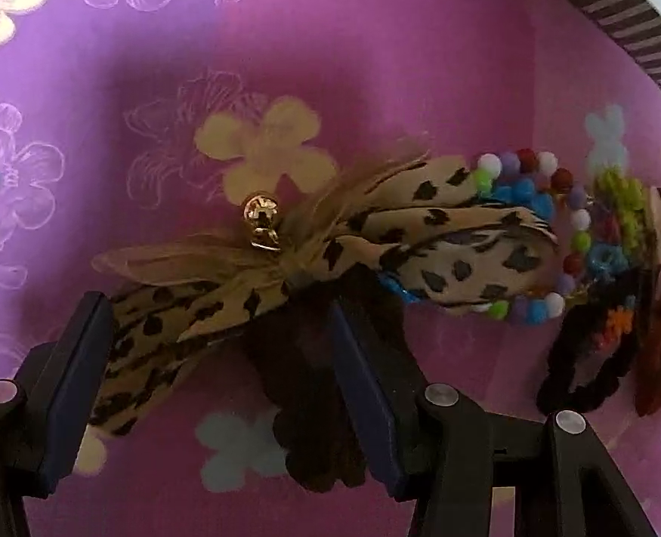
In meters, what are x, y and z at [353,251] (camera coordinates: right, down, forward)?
(0.006, -0.005, 0.128)

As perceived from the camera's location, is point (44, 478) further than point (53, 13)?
No

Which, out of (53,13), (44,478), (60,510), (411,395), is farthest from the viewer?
(60,510)

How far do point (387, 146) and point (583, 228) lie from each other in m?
0.087

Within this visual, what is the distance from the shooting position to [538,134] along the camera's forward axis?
174mm

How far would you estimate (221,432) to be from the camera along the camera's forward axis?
15.2 cm

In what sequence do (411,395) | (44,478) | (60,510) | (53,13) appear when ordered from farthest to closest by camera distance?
(60,510) > (53,13) > (411,395) > (44,478)

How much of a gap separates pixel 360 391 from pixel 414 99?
0.106m

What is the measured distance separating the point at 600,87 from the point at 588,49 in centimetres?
1.9

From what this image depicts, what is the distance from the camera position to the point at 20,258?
0.415ft

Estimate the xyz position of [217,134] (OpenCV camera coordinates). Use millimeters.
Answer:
(-35, -42, 140)

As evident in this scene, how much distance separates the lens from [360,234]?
0.428ft

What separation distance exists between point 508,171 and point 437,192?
0.050 meters

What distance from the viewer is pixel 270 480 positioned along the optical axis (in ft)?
0.522

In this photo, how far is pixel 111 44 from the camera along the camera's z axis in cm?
12.6

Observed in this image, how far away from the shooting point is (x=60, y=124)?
0.125m

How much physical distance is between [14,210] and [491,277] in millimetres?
143

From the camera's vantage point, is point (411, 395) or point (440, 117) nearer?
point (411, 395)

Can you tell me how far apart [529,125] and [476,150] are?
3.1cm

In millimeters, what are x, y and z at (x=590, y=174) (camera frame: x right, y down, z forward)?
(119, -36, 184)

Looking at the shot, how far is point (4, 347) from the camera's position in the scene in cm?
12.8

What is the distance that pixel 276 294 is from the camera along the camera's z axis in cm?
13.2
